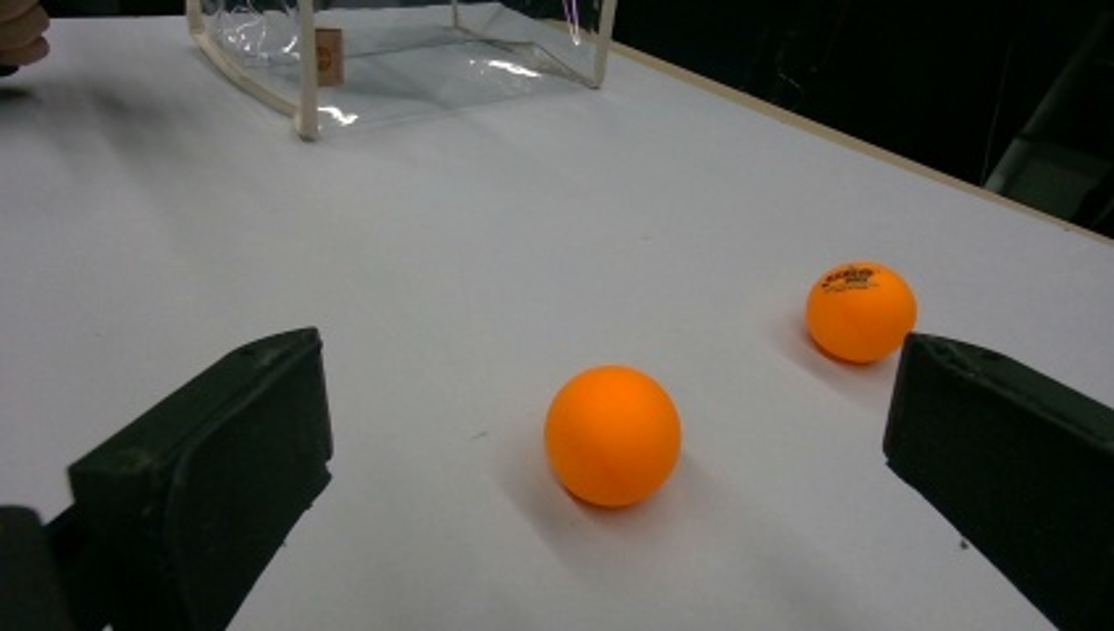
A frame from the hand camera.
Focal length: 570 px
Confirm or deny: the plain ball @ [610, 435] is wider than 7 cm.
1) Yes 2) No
2) No
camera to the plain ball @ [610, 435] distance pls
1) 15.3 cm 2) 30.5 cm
1) 15.3 cm
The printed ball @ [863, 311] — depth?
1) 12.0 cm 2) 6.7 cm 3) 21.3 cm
3) 21.3 cm
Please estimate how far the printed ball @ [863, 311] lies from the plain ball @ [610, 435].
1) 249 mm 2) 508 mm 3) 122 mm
3) 122 mm
